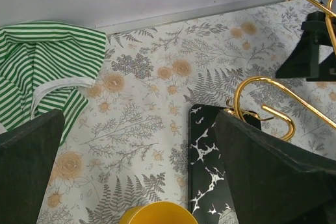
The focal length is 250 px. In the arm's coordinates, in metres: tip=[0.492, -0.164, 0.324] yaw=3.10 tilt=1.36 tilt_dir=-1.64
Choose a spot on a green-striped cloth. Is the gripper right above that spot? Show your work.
Green-striped cloth: pixel (11, 64)
Going straight down, the gripper lands at: (108, 180)
Error right in the picture ≈ -0.188 m
Error up in the picture ≈ 0.189 m
Picture right, in the arm's axes = (cos(yaw), sin(yaw)) = (cos(3.10), sin(3.10)) = (-0.999, 0.042)
Picture up, in the arm's axes = (-sin(yaw), cos(yaw)) = (-0.042, -0.999)
Move = error right × picture right + error up × picture up = -0.188 × (-0.999, 0.042) + 0.189 × (-0.042, -0.999) = (0.180, -0.197) m
Goal = tip + move = (0.492, -0.164) + (0.180, -0.197) = (0.672, -0.361) m
Distance to move = √(0.180² + (-0.197)²) = 0.267 m
Lined up (within 0.02 m)? 0.267 ≥ 0.02, so no
